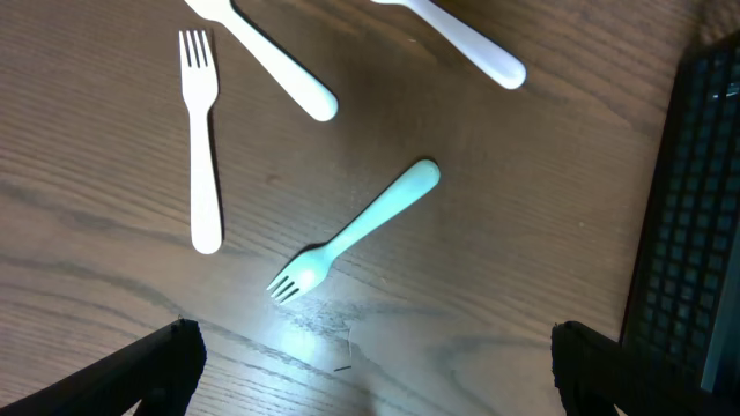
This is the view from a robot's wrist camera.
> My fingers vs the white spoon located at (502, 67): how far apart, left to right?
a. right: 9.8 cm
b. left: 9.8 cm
a
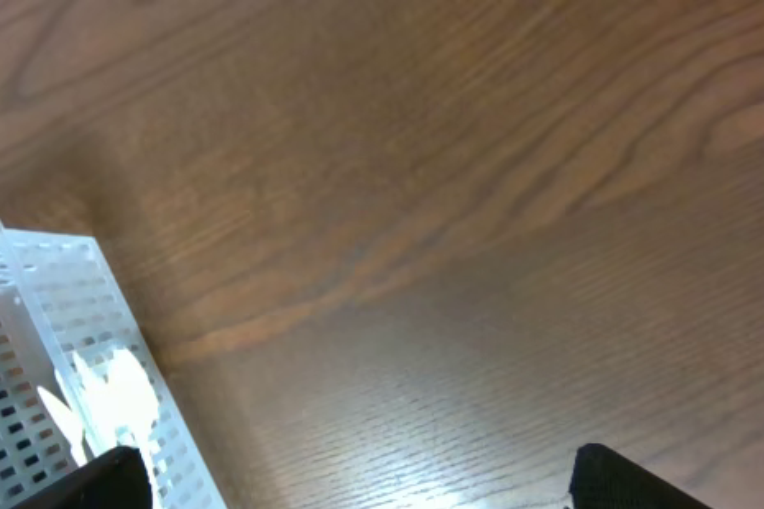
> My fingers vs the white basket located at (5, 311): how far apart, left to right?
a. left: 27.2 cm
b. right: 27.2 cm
a
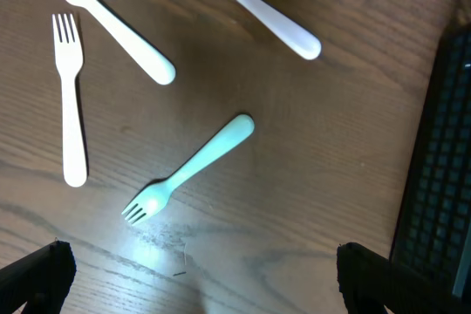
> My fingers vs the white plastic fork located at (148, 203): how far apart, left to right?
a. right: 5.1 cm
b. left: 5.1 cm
b
